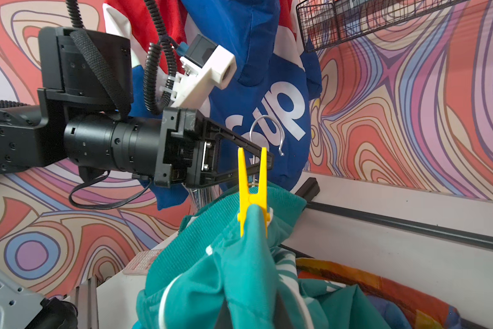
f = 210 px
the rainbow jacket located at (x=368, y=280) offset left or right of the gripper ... Right by 12.9 cm
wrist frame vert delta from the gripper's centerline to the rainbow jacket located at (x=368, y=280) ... Down by 13.3 cm
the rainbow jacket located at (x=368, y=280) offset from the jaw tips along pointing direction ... 9.1 cm
